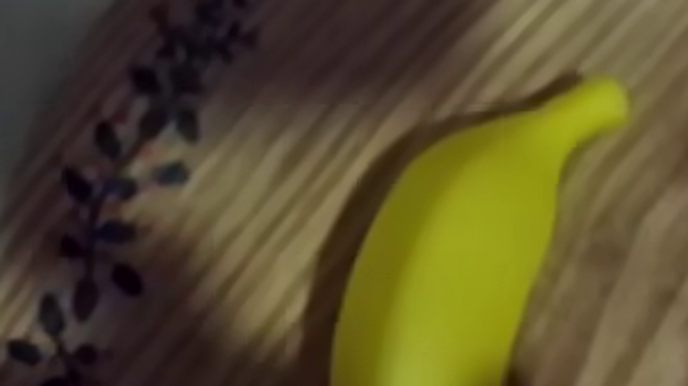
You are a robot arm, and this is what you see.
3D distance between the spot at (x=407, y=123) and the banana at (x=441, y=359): 2.1 inches
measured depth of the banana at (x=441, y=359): 7.1 inches
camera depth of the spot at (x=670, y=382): 7.9 inches
